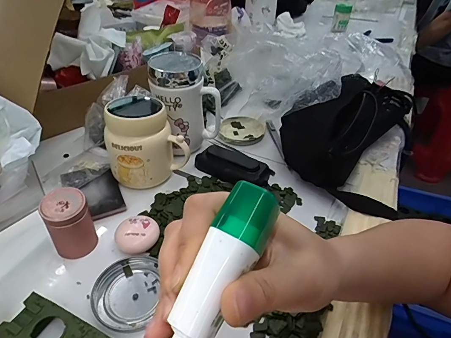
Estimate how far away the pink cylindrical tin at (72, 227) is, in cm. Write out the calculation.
Opposite edges: (55, 189), (85, 256)
True size ≈ 7.9 cm
Apparent size = √((85 - 55)² + (256 - 189)²) = 73 px
Focal length ≈ 330 px
Depth = focal length · true size / apparent size = 330 · 7.9 / 73 = 35.7 cm
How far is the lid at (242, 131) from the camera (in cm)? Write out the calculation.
Opposite edges: (220, 127), (264, 134)
True size ≈ 7.8 cm
Apparent size = √((264 - 220)² + (134 - 127)²) = 45 px
Depth = focal length · true size / apparent size = 330 · 7.8 / 45 = 57.2 cm
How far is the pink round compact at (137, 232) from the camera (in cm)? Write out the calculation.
Opposite edges: (114, 234), (159, 234)
True size ≈ 5.2 cm
Apparent size = 159 - 114 = 45 px
Depth = focal length · true size / apparent size = 330 · 5.2 / 45 = 38.1 cm
